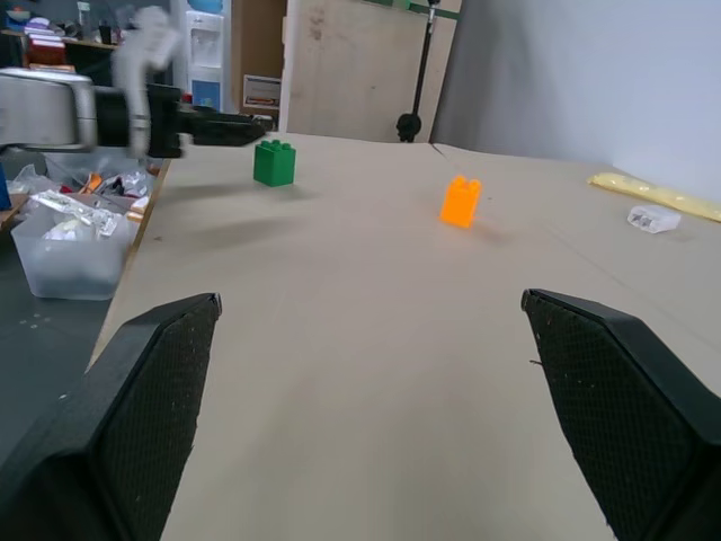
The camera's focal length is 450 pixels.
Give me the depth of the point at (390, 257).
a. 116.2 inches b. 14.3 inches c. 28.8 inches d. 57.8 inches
b.
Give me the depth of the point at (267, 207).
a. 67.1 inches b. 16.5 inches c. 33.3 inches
b.
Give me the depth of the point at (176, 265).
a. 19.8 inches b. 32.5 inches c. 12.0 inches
c.
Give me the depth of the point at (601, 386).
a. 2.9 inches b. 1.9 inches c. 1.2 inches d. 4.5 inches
a.
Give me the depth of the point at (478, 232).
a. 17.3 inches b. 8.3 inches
a.
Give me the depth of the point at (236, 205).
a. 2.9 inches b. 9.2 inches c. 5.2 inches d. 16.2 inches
d.
